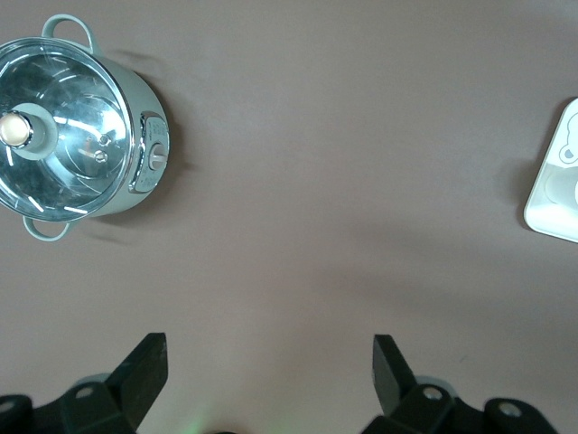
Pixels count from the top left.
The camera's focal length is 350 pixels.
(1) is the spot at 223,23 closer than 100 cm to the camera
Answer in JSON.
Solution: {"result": true}
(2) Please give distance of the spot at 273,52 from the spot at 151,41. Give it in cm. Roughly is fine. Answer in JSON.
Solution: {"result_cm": 20}
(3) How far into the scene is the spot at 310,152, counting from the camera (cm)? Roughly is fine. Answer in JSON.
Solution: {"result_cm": 58}
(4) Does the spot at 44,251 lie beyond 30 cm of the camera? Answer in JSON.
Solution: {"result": true}
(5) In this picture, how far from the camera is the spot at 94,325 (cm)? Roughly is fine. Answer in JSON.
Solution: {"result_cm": 66}
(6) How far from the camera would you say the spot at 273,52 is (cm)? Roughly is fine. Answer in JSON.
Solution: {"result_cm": 56}
